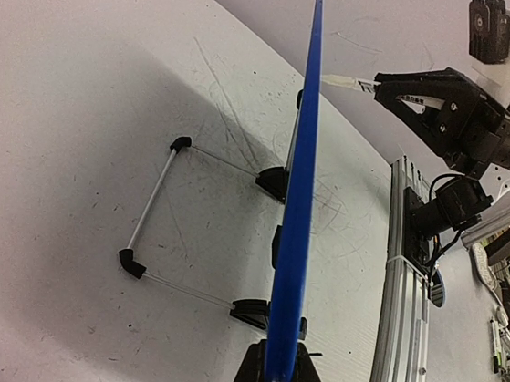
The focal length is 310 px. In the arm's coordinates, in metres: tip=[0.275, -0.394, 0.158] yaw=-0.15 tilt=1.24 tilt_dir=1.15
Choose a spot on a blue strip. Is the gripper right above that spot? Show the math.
Blue strip: at (292, 258)
Spot straight below the gripper: (150, 375)
Offset right in the image ≈ -0.028 m (as if seen from straight overhead; perspective puts the point's pixel right of the landing spot)
Offset up in the image ≈ 0.010 m
Image right, in the arm's axes = (cos(yaw), sin(yaw)) = (cos(-0.15), sin(-0.15)) = (0.989, -0.149)
Image up, in the arm's axes = (-sin(yaw), cos(yaw)) = (0.149, 0.989)
Move = offset right · image right + offset up · image up = -0.028 · (0.989, -0.149) + 0.010 · (0.149, 0.989) = (-0.026, 0.014) m
Goal = tip + move = (0.275, -0.394) + (-0.026, 0.014) = (0.249, -0.380) m
Length of the move = √((-0.026)² + 0.014²) = 0.030 m
Lined up (within 0.02 m)? 0.030 ≥ 0.02, so no
